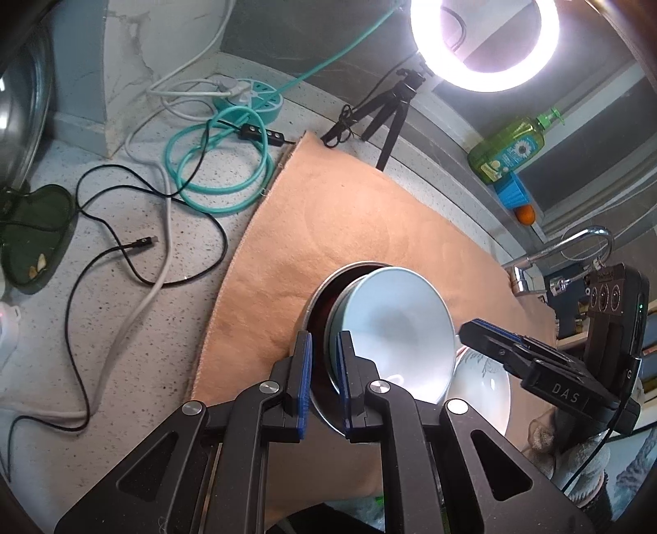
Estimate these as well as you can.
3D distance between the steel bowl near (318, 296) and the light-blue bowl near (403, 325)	68 millimetres
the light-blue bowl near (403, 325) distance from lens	178 millimetres
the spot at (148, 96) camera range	218 millimetres
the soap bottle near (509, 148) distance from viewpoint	388 millimetres
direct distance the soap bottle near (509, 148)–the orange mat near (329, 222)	463 millimetres
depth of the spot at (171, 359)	189 millimetres
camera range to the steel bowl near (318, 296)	163 millimetres
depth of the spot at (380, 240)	313 millimetres
